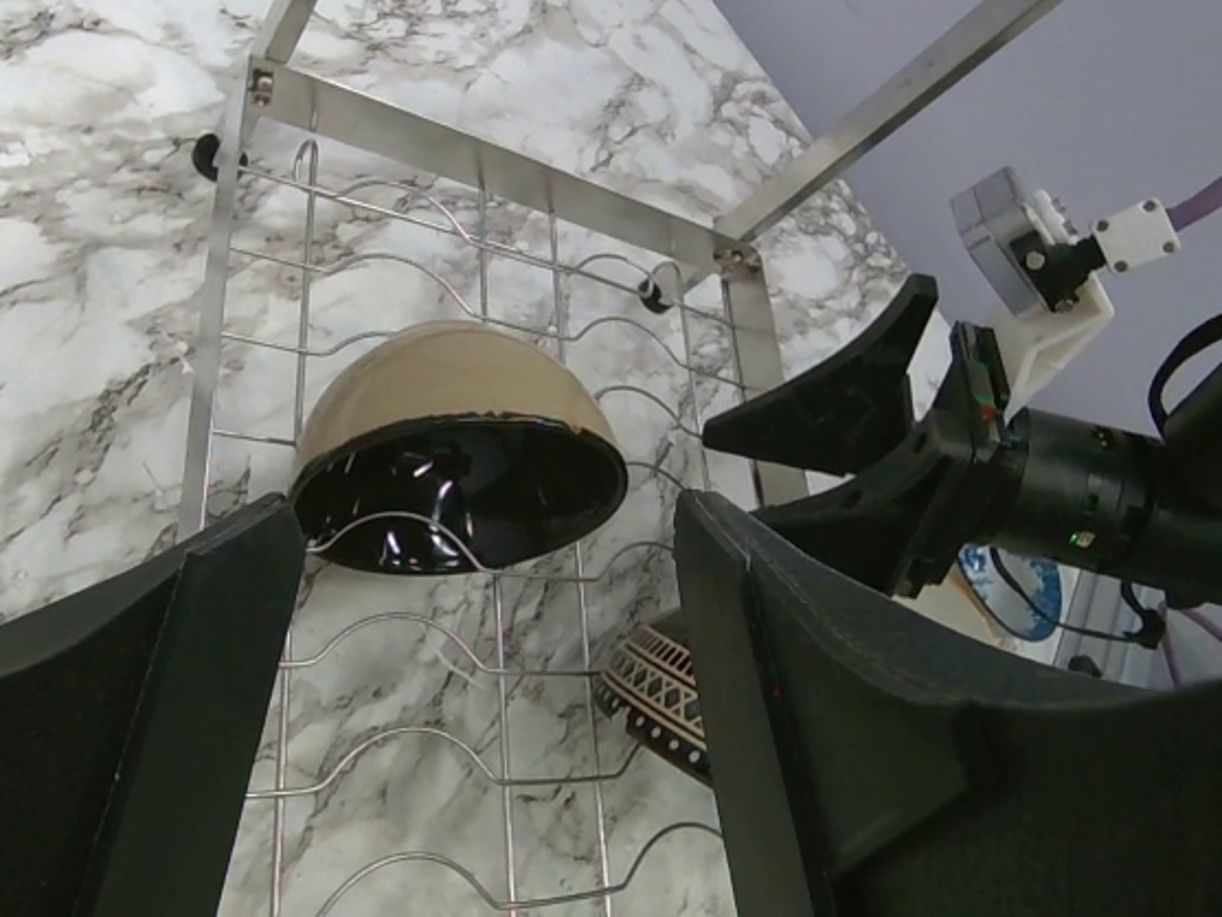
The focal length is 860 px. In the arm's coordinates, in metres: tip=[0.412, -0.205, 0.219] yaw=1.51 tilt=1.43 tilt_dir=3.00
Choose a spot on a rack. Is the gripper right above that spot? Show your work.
Rack: pixel (499, 238)
Spot straight below the gripper: (199, 711)
Error right in the picture ~ 0.111 m
Error up in the picture ~ 0.260 m
Picture right, in the arm's axes = (cos(yaw), sin(yaw)) = (cos(1.51), sin(1.51)) = (0.061, 0.998)
Picture up, in the arm's axes = (-sin(yaw), cos(yaw)) = (-0.998, 0.061)
Move = error right * picture right + error up * picture up = 0.111 * (0.061, 0.998) + 0.260 * (-0.998, 0.061) = (-0.253, 0.127) m
Target = tip + move = (0.412, -0.205) + (-0.253, 0.127) = (0.159, -0.078) m
Length of the move = sqrt((-0.253)**2 + 0.127**2) = 0.283 m
Lined up (within 0.02 m)? 0.283 >= 0.02, so no
